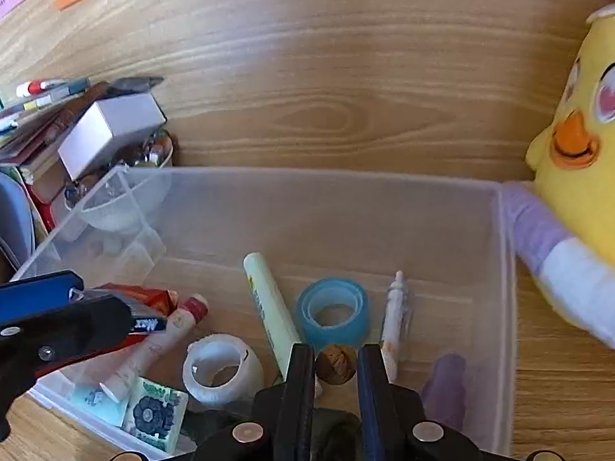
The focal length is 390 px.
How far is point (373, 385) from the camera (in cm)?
9.6
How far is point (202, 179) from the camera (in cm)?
22.6
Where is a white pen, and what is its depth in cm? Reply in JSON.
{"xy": [394, 317], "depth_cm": 20.5}
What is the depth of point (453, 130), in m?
0.264
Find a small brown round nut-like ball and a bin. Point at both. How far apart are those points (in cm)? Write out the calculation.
Small brown round nut-like ball: at (335, 362), depth ≈ 12.7 cm
Bin: at (339, 197), depth ≈ 20.8 cm
Difference in the image plane ≈ 6.8 cm
Depth difference = 20.8 - 12.7 = 8.1 cm
Total distance = √(difference in the image plane² + depth difference²) = √(6.8² + 8.1²) = 10.6 cm
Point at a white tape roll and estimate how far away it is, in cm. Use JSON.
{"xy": [220, 369], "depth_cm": 18.5}
